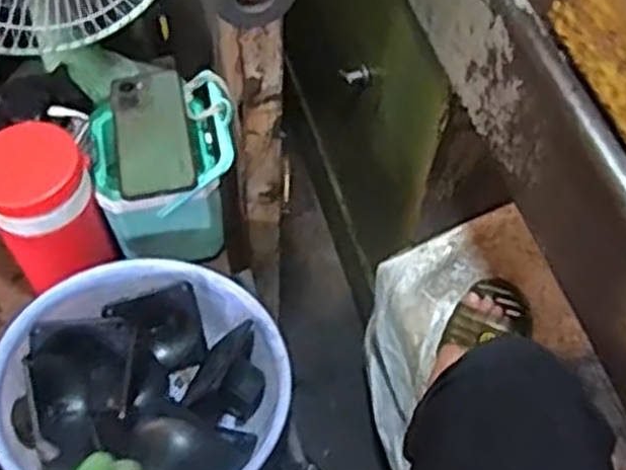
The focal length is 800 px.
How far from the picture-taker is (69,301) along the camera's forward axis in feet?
2.579

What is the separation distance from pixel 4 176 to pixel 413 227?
0.512 meters

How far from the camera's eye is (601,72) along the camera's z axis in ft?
1.847

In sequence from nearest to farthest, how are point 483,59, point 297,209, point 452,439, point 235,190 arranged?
point 452,439, point 483,59, point 235,190, point 297,209

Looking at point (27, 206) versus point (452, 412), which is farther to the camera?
point (27, 206)

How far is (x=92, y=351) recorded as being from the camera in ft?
2.651

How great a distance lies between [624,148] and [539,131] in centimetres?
9.3

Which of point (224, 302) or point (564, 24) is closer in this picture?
point (564, 24)

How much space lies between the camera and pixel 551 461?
0.538 m

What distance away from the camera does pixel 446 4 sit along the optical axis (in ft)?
2.484

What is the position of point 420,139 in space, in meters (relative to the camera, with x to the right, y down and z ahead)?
(0.127, -0.113, 0.931)

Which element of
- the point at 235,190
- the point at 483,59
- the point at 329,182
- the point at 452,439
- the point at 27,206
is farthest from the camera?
the point at 329,182

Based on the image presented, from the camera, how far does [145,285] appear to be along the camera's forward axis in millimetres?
817

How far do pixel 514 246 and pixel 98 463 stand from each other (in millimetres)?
613

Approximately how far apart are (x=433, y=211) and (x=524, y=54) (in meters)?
0.440

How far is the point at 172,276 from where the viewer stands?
2.706 feet

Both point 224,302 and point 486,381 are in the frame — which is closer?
point 486,381

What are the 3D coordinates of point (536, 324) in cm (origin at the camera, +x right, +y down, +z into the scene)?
(27.8, 11.1, 99.6)

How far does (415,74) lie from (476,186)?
0.210m

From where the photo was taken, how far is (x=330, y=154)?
136.0 cm

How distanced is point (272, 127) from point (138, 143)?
144 mm

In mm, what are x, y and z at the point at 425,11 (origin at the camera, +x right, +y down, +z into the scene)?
(116, -229, 805)

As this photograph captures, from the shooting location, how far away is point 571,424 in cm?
54.3
